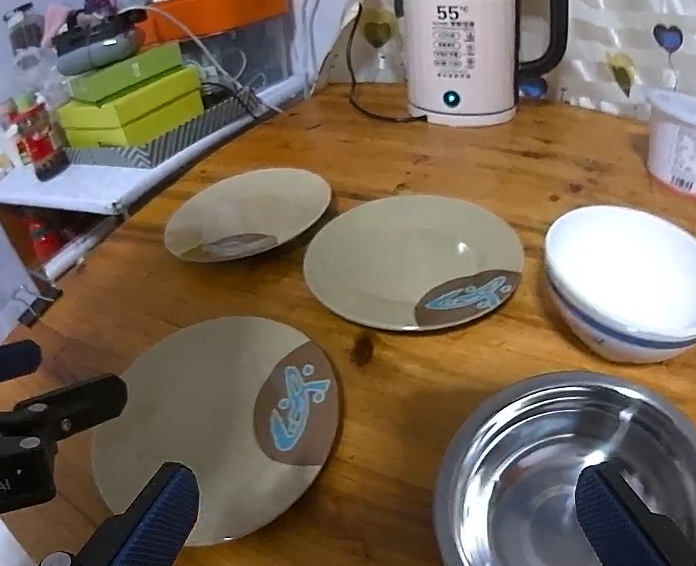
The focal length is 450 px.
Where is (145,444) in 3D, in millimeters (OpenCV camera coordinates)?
(-118, 89, 230)

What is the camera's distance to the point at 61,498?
212 millimetres

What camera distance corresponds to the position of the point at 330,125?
0.57m

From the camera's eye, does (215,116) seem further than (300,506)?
Yes

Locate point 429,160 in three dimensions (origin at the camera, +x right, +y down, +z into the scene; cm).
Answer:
(8.2, -12.8, 45.4)

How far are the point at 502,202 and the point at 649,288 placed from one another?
0.559ft

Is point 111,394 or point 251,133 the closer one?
point 111,394

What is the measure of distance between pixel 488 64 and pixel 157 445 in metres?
0.51

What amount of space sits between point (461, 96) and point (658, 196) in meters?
0.26

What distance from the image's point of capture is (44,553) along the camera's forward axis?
0.18 meters

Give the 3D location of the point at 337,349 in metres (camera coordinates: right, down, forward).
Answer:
(-0.007, 0.041, 0.273)

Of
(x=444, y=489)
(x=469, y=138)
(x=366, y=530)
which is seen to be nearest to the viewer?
(x=444, y=489)

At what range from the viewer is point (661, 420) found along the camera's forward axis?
16.3 centimetres

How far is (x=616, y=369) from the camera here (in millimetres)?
229

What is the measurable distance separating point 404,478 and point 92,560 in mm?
166

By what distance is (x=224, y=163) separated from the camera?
0.53 m

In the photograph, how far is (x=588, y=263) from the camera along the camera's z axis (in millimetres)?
238

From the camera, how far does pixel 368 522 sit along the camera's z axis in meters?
0.19

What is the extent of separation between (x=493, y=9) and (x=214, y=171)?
14.72 inches

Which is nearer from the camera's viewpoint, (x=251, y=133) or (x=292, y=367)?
(x=292, y=367)

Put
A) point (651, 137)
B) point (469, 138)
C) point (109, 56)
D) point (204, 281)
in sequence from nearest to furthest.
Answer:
point (204, 281) → point (651, 137) → point (469, 138) → point (109, 56)

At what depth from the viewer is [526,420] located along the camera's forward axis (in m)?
0.18

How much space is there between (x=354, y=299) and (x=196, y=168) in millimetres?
346
